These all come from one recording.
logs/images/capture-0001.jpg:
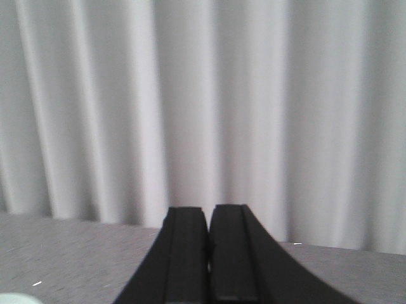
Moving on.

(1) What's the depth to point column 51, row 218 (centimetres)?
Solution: 78.7 cm
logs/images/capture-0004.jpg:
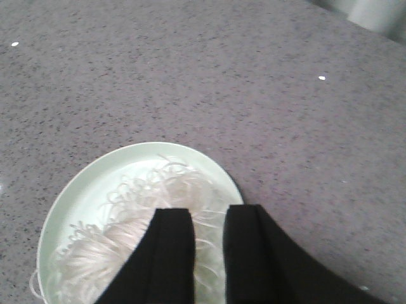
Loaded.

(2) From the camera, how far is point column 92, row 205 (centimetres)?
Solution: 30.9 cm
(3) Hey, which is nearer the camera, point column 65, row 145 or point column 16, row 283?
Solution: Point column 16, row 283
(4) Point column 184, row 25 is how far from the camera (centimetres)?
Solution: 42.4 cm
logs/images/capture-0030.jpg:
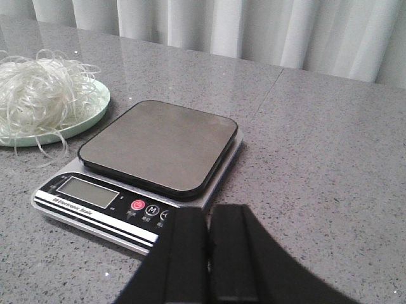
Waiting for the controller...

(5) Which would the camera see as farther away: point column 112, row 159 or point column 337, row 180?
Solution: Point column 337, row 180
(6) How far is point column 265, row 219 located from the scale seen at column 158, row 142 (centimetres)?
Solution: 13.6 cm
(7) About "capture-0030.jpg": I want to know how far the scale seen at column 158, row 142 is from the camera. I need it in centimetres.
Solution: 33.5 cm
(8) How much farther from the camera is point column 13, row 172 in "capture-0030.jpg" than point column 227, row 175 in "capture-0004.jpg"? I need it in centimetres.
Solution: 4.4 cm
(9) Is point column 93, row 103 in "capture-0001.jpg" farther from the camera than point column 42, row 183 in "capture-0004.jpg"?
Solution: Yep
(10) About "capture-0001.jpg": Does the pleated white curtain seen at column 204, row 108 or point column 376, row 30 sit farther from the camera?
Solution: The pleated white curtain seen at column 204, row 108
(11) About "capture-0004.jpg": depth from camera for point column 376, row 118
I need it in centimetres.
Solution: 34.1 cm
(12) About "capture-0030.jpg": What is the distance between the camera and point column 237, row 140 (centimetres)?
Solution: 36.9 cm
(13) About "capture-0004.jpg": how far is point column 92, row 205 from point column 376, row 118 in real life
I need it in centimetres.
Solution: 31.1 cm
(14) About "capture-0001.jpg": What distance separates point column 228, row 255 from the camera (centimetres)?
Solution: 8.4 cm
